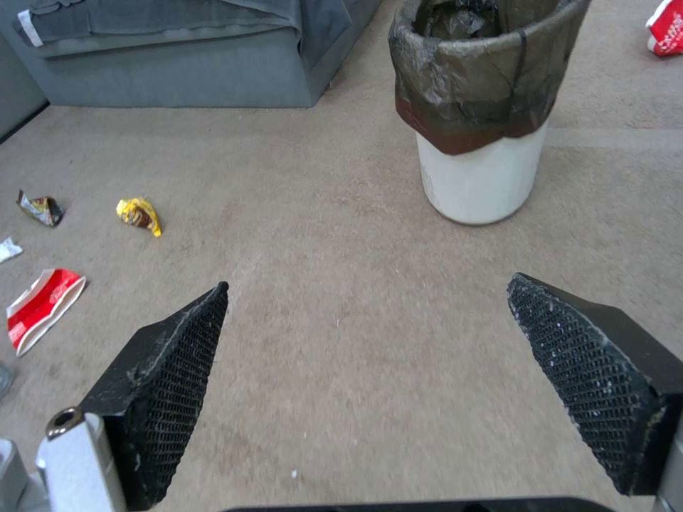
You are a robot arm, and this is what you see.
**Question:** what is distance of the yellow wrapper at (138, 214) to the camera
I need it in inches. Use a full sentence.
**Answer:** Seen from the camera, the yellow wrapper at (138, 214) lies at a depth of 31.1 in.

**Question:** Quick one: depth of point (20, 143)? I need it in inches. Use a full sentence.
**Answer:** The estimated depth of point (20, 143) from the camera is 50.4 in.

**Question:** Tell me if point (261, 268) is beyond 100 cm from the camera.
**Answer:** No

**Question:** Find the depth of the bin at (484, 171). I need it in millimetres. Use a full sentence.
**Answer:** The bin at (484, 171) is at a depth of 499 mm.

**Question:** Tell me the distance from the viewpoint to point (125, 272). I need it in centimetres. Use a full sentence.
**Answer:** From where the picture was taken, point (125, 272) is about 71.0 cm away.

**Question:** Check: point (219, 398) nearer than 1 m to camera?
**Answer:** Yes

